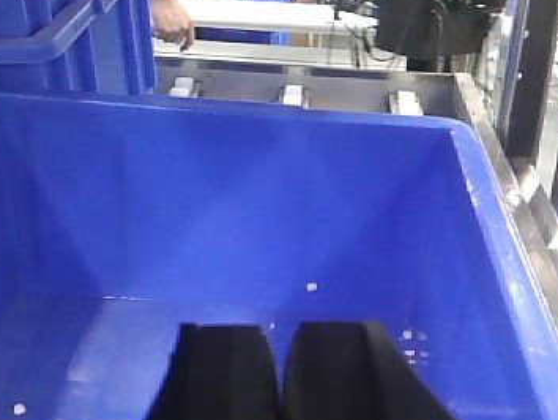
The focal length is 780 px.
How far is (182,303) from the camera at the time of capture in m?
0.618

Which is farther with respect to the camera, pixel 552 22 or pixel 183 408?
pixel 552 22

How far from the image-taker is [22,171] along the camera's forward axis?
0.576 meters

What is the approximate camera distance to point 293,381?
0.098 meters

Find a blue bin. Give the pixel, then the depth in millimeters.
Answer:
[248,223], 582 millimeters

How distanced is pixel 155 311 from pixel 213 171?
124 mm

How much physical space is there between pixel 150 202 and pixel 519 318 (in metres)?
0.311

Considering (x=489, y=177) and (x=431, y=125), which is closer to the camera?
(x=489, y=177)

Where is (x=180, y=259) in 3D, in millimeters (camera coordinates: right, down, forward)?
(-75, 37, 602)

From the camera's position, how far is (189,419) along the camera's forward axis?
0.091m

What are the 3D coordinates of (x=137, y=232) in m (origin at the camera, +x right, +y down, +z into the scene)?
(-0.106, 0.017, 0.594)

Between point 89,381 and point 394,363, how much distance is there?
0.476m

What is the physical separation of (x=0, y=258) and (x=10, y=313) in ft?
0.153

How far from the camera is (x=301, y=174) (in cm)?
55.9

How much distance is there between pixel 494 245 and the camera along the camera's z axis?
400 millimetres

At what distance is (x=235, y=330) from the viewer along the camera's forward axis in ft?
0.358

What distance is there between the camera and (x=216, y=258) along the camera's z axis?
0.598 metres

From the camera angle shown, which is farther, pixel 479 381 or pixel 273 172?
pixel 273 172
